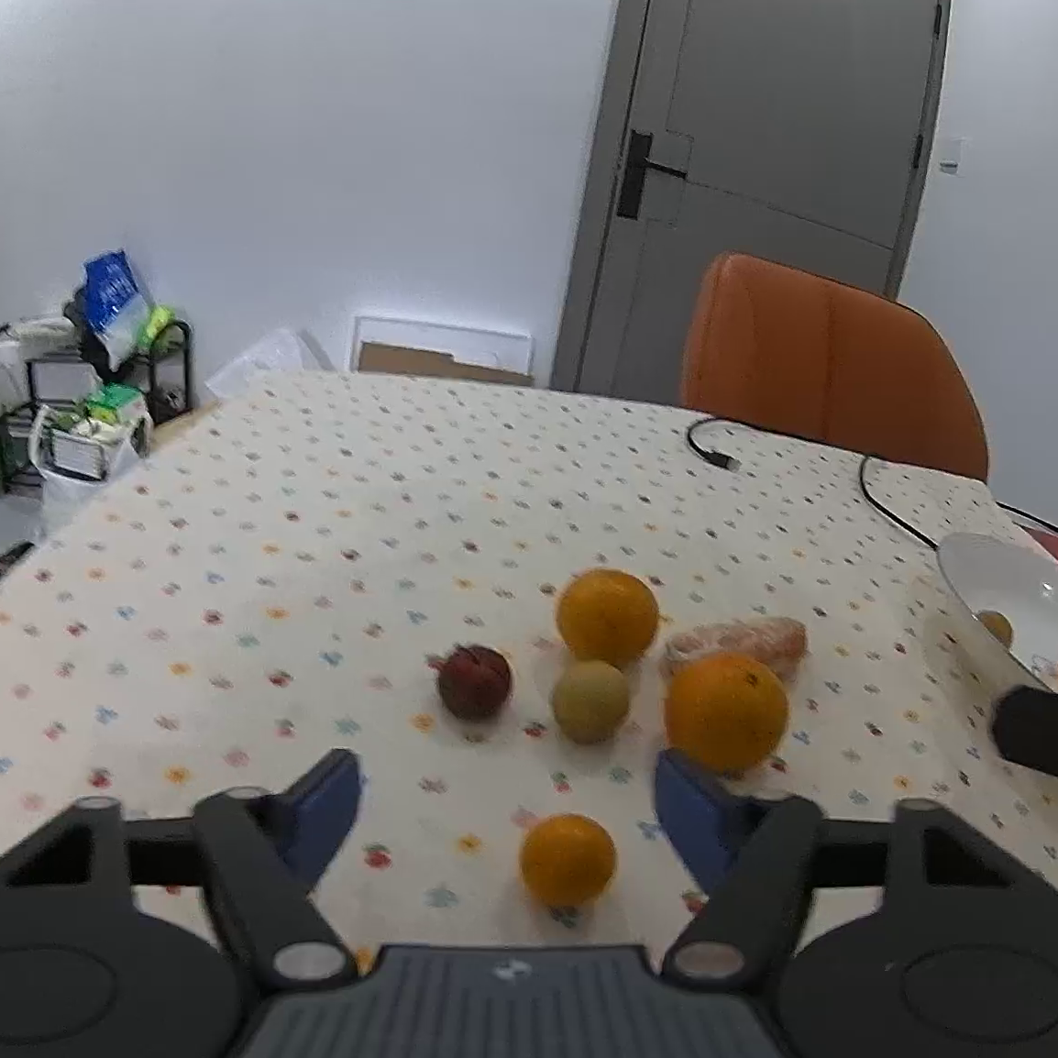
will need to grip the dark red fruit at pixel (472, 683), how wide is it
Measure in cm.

about 2.5 cm

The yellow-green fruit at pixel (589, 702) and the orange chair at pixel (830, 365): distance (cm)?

about 69.3 cm

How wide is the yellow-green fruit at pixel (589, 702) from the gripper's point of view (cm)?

about 2.6 cm

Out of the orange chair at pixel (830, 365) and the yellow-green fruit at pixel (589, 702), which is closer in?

the yellow-green fruit

